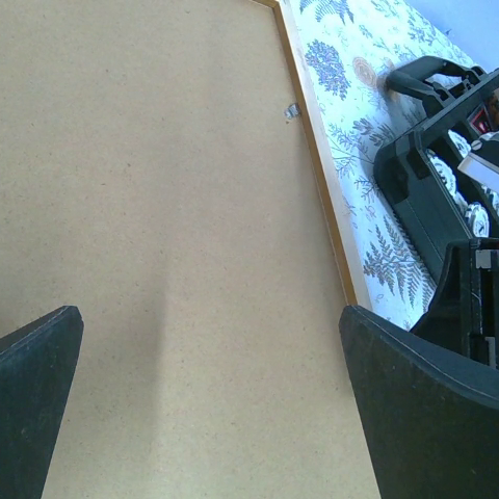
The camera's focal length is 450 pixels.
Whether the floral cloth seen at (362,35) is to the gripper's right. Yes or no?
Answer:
yes
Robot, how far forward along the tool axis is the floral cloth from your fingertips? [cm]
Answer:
40.0
